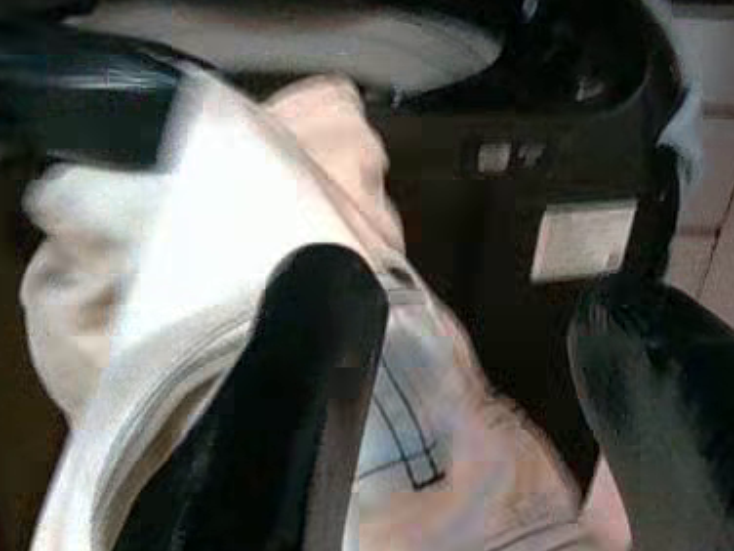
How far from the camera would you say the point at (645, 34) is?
45.8 cm
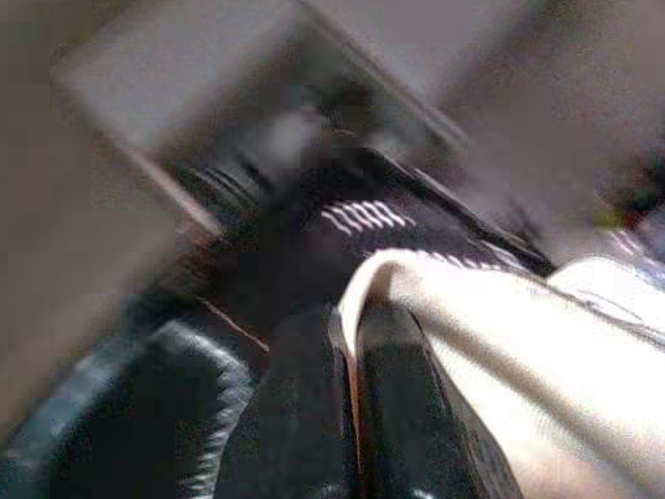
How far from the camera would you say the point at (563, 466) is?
8.2 cm
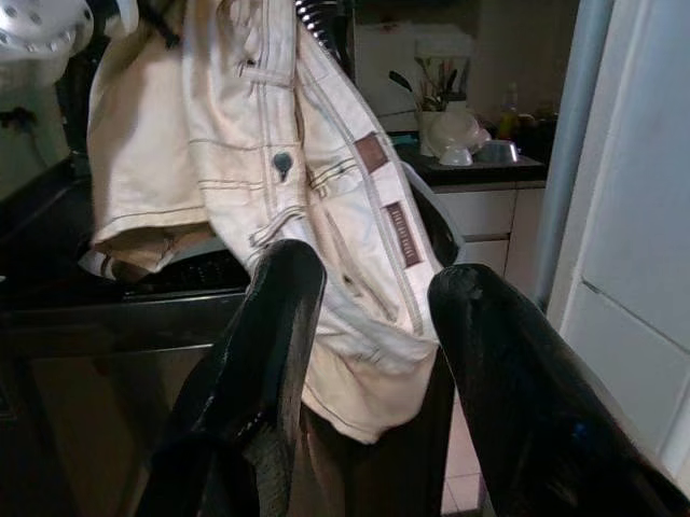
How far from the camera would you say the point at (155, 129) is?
37.0 cm
